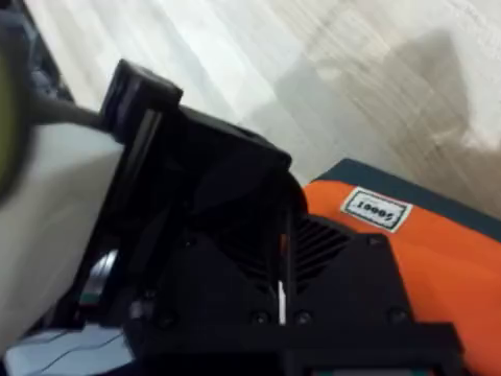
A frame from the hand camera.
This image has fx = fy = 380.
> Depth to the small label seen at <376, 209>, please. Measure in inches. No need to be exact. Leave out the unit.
9
